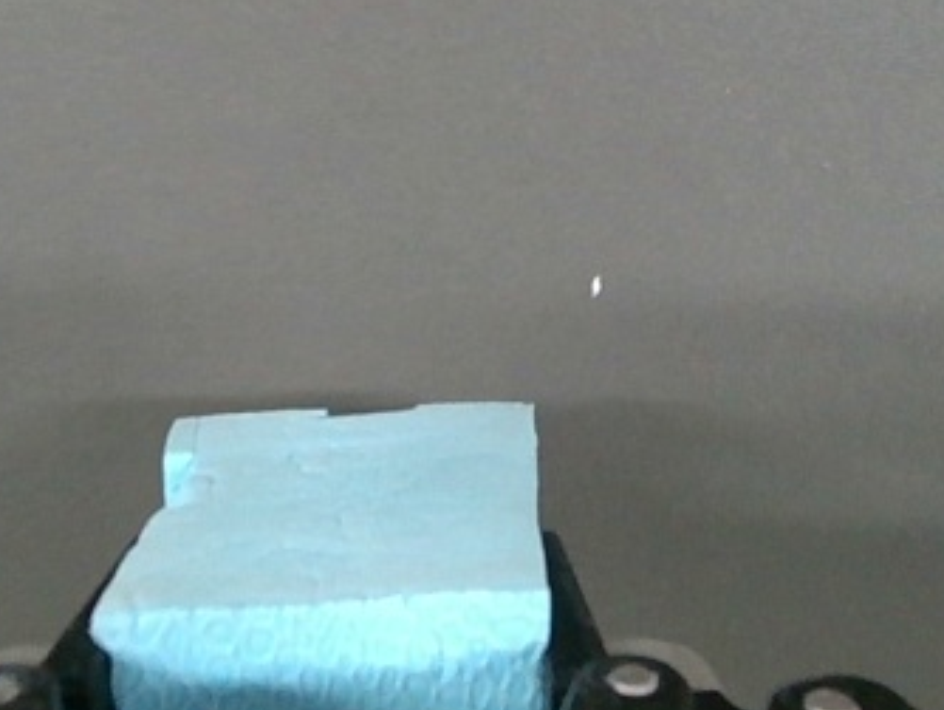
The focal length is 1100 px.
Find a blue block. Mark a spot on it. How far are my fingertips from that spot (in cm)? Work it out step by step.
Where the fingertips would meet: at (349, 636), depth ≈ 16.4 cm
Blue block: at (326, 620), depth ≈ 12.4 cm
Forward = object depth - fingertip depth = 12.4 - 16.4 = -4.0 cm
Right of the fingertips ≈ 0.0 cm
Down from the fingertips ≈ -1.7 cm
Straight-line distance = √(forward² + right² + down²) = √((-4.0)² + 0.0² + (-1.7)²) = 4.3 cm
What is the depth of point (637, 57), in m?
0.210
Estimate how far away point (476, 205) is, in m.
0.214
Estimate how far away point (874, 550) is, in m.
0.223
